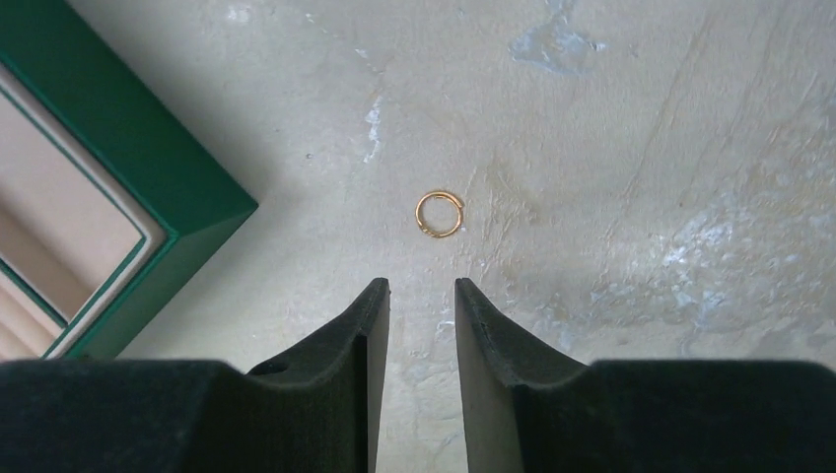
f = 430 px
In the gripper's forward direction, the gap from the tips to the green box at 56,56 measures 8.4 centimetres.
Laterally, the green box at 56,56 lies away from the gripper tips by 14.7 centimetres to the left.
